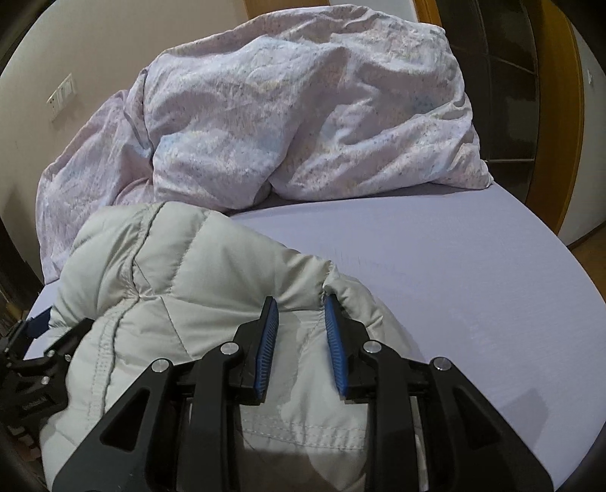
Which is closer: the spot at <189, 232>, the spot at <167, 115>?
Between the spot at <189, 232> and the spot at <167, 115>, the lens is nearest to the spot at <189, 232>.

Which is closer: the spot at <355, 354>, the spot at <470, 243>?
Between the spot at <355, 354> and the spot at <470, 243>, the lens is nearest to the spot at <355, 354>.

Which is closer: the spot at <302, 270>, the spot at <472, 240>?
Between the spot at <302, 270> and the spot at <472, 240>, the lens is nearest to the spot at <302, 270>.

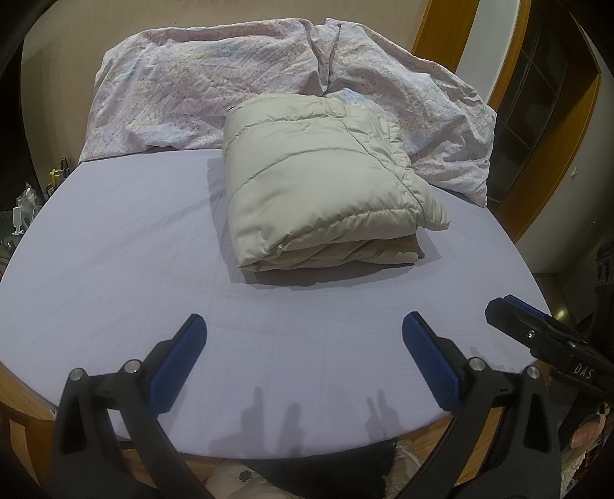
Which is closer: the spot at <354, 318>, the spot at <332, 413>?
Between the spot at <354, 318> and the spot at <332, 413>, the lens is nearest to the spot at <332, 413>.

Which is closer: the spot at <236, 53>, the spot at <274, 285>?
Between the spot at <236, 53> and the spot at <274, 285>, the lens is nearest to the spot at <274, 285>.

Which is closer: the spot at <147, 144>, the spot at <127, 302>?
Between the spot at <147, 144> and the spot at <127, 302>, the lens is nearest to the spot at <127, 302>.

